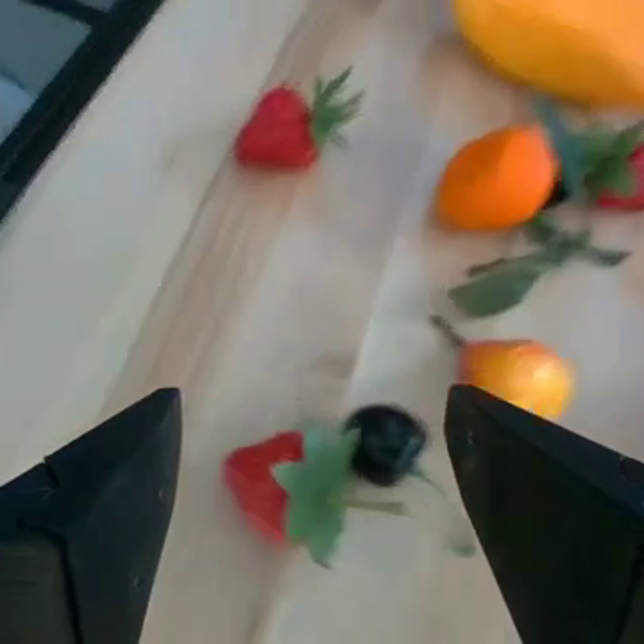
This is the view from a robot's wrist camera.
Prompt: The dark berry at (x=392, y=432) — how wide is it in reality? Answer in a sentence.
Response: The estimated width of the dark berry at (x=392, y=432) is 2.4 cm.

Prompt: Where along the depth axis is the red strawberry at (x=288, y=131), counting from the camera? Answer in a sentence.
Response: In camera coordinates, the red strawberry at (x=288, y=131) has a depth of 22.0 cm.

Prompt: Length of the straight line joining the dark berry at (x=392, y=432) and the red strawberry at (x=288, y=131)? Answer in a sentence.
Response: The estimated distance from the red strawberry at (x=288, y=131) to the dark berry at (x=392, y=432) is 11.8 cm.

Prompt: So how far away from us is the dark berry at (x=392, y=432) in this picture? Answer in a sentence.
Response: Looking through the camera, the dark berry at (x=392, y=432) is about 17.4 cm away.

